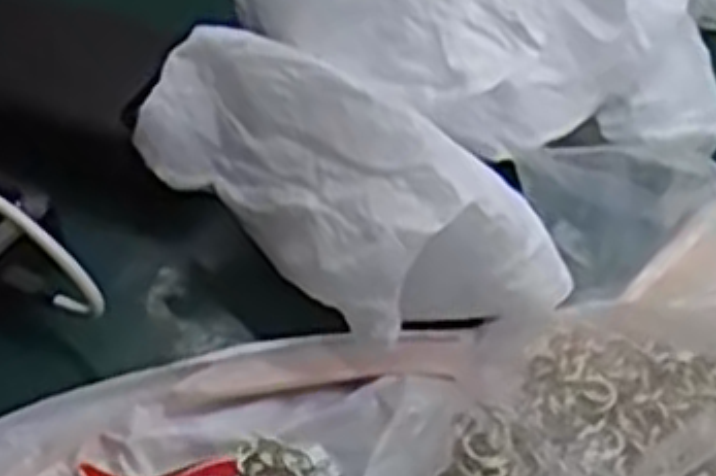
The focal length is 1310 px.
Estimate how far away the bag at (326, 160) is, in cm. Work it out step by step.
Edges: (192, 30), (550, 310)
True size ~ 14.5 cm
Size in pixels = sqrt((550 - 192)**2 + (310 - 30)**2) = 454 px
Depth = focal length * true size / size in pixels = 1310 * 14.5 / 454 = 41.8 cm
